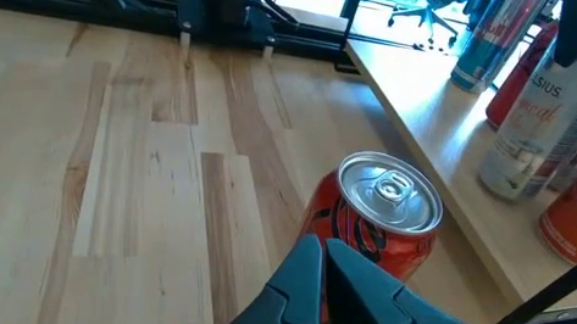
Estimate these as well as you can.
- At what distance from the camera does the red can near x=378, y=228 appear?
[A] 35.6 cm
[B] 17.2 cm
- B
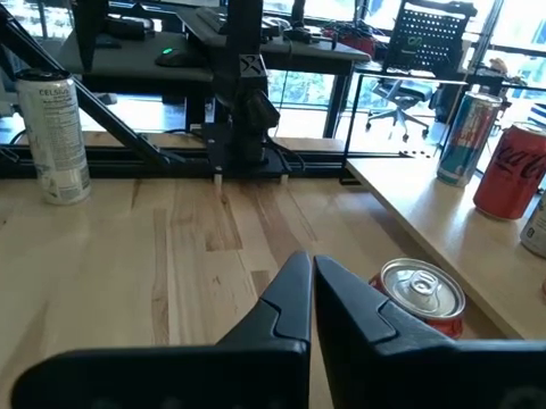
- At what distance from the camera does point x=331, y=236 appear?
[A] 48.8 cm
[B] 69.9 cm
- A
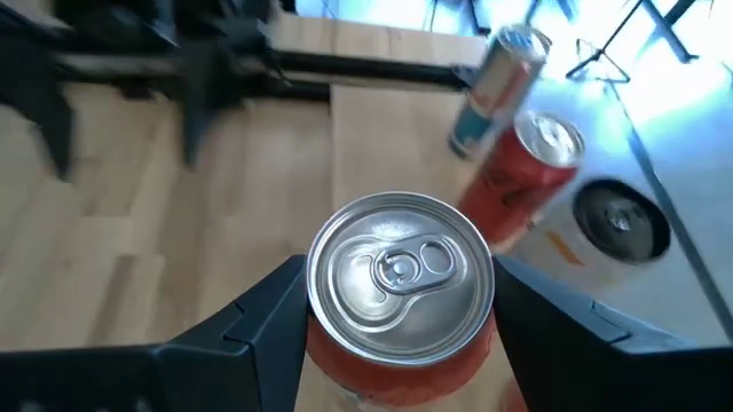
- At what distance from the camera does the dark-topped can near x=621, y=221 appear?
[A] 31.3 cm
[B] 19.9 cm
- B
